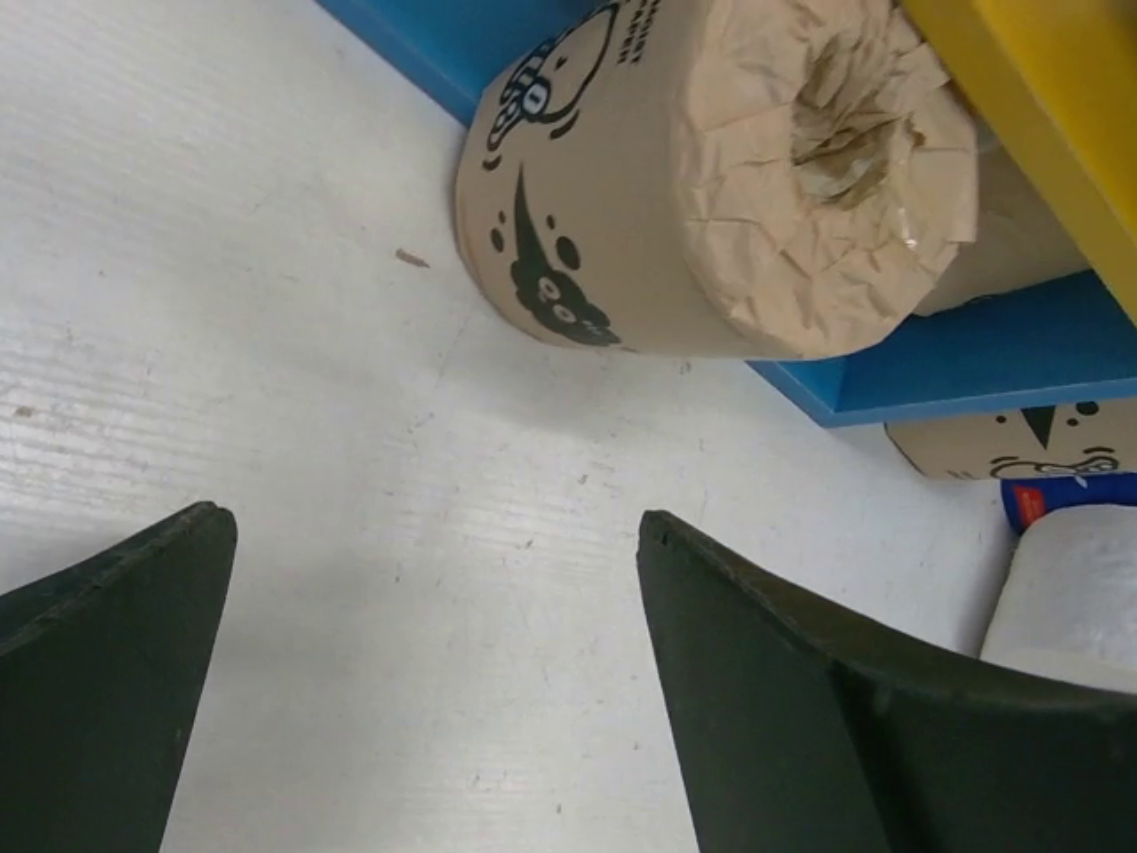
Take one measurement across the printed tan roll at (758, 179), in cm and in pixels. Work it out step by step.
Actual span ≈ 14.4 cm
Opposite edges: (459, 179), (974, 179)
Apparent span = 974 − 459 = 515 px
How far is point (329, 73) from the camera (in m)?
0.244
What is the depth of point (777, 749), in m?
0.084
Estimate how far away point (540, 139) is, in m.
0.212
